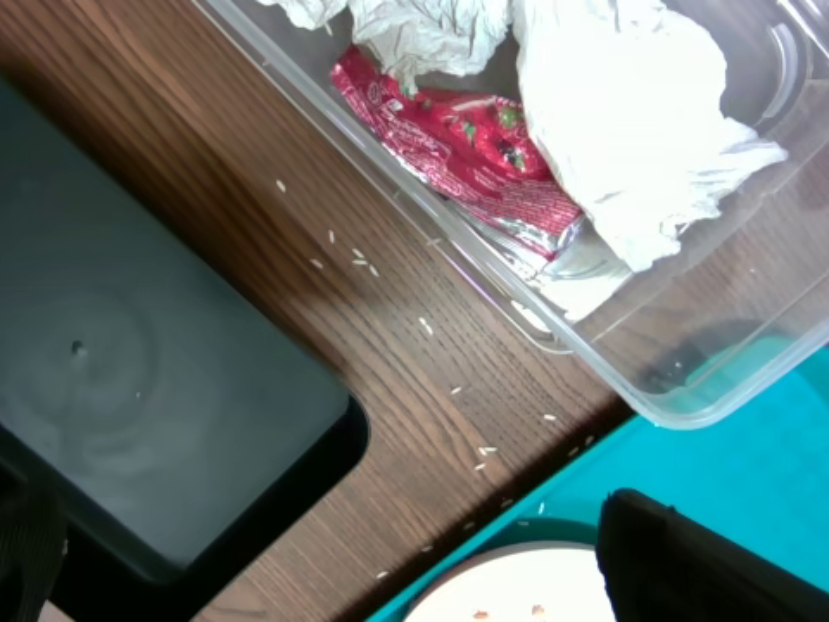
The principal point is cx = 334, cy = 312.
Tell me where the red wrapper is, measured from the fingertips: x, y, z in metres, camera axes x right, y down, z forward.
0.051, -0.109, 0.139

